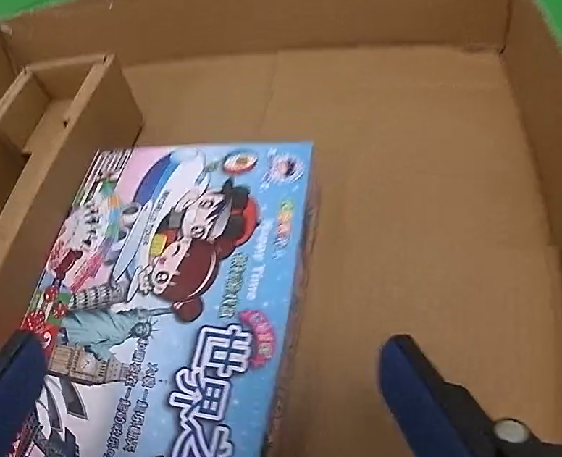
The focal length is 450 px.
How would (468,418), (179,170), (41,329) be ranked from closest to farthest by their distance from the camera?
(468,418) < (41,329) < (179,170)

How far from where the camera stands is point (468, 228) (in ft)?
0.695

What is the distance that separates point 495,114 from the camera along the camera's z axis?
24.9 centimetres

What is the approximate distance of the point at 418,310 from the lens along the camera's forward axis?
19.4 centimetres

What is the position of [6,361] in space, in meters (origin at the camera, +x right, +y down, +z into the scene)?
(-0.060, 0.031, 0.083)

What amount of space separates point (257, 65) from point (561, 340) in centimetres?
26.8

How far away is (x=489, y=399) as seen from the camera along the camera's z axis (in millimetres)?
164

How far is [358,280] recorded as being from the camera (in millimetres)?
208

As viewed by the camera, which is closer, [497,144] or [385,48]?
[497,144]

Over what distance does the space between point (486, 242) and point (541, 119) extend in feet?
0.242

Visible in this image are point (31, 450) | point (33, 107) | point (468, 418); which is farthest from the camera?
point (33, 107)

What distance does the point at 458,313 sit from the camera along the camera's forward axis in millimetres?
188

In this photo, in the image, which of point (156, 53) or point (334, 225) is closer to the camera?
point (334, 225)

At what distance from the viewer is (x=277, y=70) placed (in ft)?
1.006

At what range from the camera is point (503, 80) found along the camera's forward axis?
0.859 ft

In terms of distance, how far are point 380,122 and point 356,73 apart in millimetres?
51

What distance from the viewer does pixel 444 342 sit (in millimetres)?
182

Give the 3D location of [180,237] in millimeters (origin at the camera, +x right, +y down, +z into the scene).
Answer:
(-44, 4, 193)

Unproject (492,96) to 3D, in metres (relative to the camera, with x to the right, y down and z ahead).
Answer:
(0.140, -0.082, 0.256)

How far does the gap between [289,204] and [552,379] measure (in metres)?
0.143

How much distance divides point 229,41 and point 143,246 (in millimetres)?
199

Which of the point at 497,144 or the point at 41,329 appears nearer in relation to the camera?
the point at 41,329

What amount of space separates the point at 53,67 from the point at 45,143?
0.181 feet
